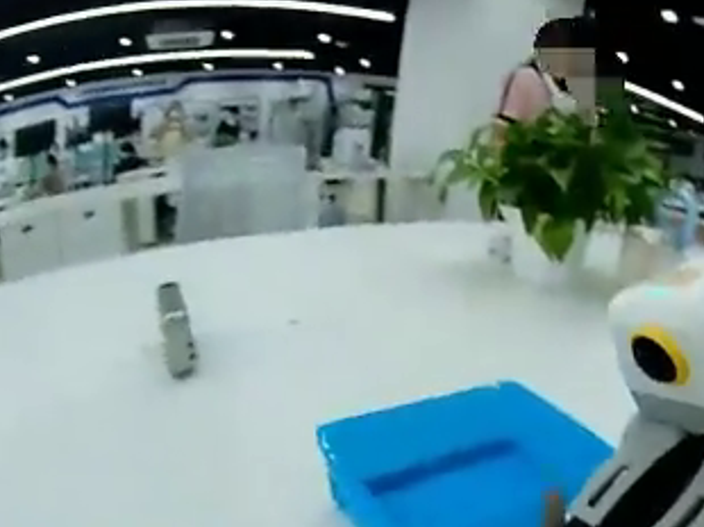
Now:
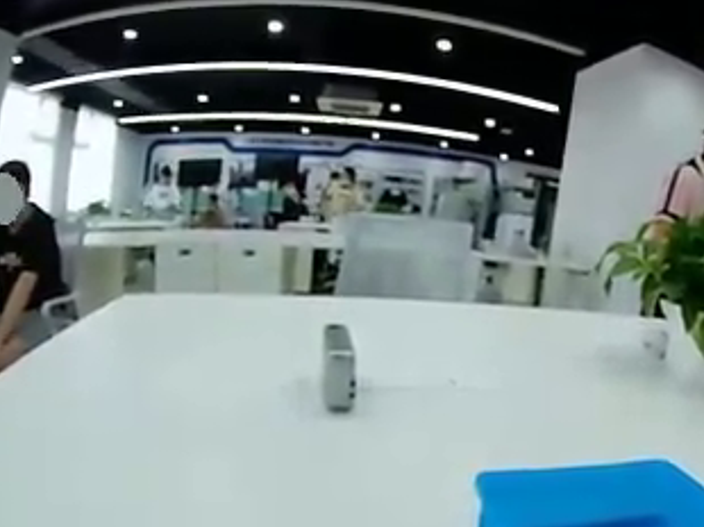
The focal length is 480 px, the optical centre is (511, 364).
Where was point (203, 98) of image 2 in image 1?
[34, 59]
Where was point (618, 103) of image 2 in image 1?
[456, 7]
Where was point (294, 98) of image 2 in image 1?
[124, 42]
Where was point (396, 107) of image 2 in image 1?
[228, 34]
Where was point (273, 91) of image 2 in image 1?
[103, 38]
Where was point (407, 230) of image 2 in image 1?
[243, 162]
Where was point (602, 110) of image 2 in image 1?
[439, 15]
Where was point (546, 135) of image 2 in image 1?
[382, 44]
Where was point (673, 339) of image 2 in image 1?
[516, 243]
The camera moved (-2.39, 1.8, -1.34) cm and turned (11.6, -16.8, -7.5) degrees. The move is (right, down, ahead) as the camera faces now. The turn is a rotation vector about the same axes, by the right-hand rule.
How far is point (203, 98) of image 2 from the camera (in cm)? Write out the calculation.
In image 1: (34, 59)
Lens distortion: too large to triangulate
Estimated depth ~ 404.0 cm
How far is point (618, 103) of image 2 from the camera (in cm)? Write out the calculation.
In image 1: (456, 7)
Lens distortion: too large to triangulate
Estimated depth ~ 300.9 cm
